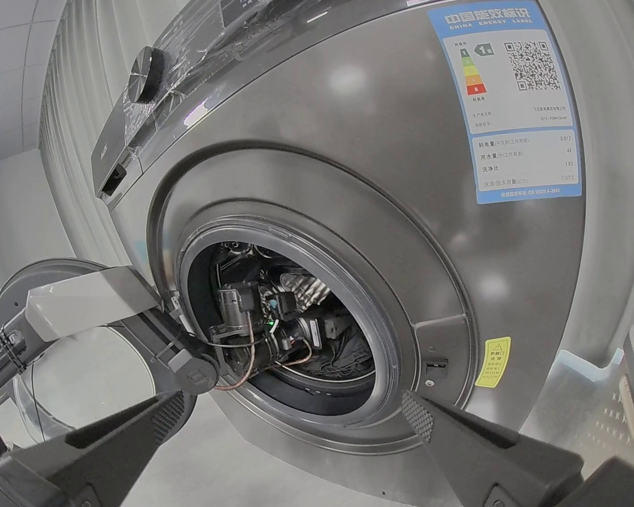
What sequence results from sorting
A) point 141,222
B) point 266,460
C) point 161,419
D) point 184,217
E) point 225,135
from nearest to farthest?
point 161,419 → point 225,135 → point 184,217 → point 141,222 → point 266,460

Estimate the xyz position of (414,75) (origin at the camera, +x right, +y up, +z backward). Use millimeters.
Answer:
(54, 95, -105)

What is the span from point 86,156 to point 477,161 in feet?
6.550

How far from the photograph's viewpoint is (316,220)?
178mm

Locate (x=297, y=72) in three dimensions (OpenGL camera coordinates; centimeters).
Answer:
(-0.9, 11.4, -12.6)

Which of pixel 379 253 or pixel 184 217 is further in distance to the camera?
pixel 184 217

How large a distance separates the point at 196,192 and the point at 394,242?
0.629 feet

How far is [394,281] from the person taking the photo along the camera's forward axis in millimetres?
169

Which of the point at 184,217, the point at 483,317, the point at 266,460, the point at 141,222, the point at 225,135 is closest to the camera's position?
the point at 483,317

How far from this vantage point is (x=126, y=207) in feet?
0.946

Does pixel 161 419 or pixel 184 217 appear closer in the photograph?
pixel 161 419

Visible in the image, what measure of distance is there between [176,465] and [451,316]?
0.878 m

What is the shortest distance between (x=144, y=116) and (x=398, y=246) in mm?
270

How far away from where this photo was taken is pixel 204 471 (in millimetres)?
455

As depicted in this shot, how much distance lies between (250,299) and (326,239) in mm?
145

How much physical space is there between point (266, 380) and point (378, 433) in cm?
21.4

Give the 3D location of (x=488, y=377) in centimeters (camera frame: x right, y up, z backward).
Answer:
(14.1, -9.4, -15.0)

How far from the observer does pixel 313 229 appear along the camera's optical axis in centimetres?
18.2

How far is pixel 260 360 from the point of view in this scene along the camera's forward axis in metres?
0.278

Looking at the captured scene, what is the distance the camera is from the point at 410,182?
13.2 cm

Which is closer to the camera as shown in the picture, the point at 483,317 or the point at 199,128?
the point at 483,317

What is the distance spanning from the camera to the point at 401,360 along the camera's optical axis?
19.3 cm

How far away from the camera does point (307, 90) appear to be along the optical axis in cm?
13.0
